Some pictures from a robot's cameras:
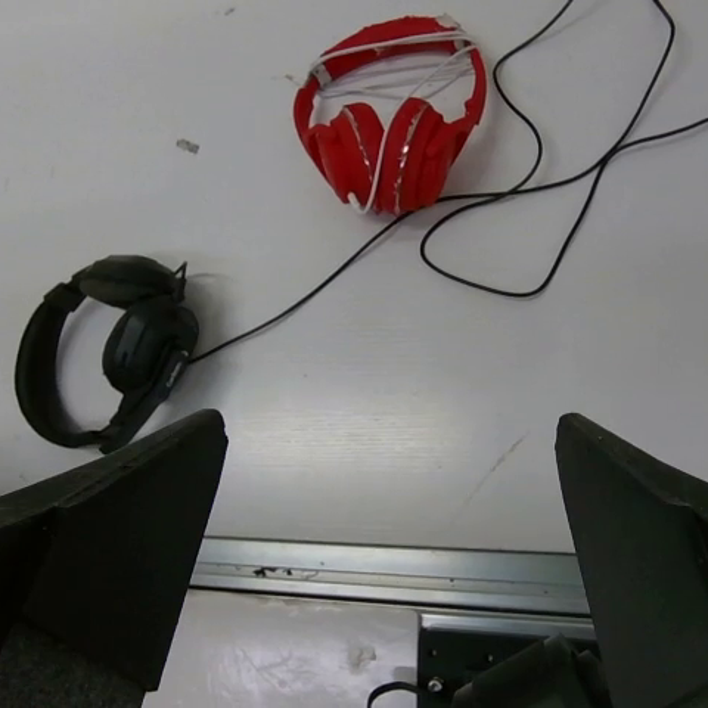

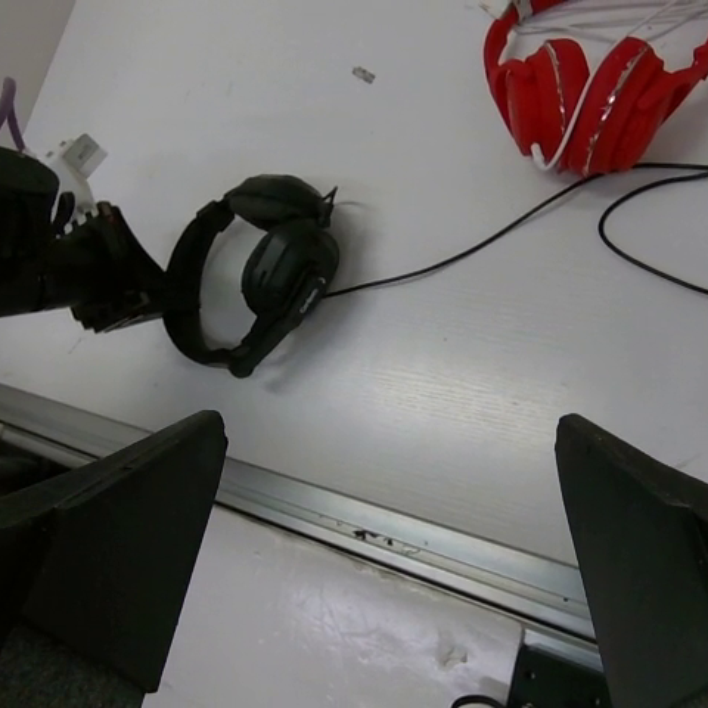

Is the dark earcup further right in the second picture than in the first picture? yes
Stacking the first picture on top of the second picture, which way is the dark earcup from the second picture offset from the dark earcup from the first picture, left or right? right
